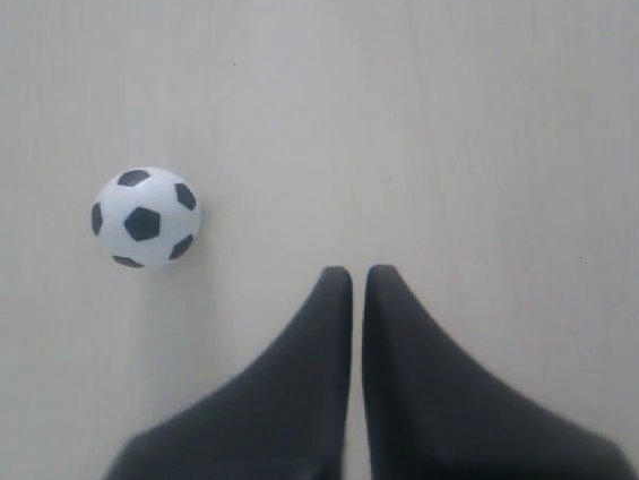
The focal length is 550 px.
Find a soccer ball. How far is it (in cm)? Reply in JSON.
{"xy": [145, 217], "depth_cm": 18.0}
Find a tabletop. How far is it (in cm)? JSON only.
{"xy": [543, 110], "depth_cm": 17.2}
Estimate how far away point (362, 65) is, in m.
0.189
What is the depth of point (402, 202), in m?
0.184
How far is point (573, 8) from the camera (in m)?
0.170
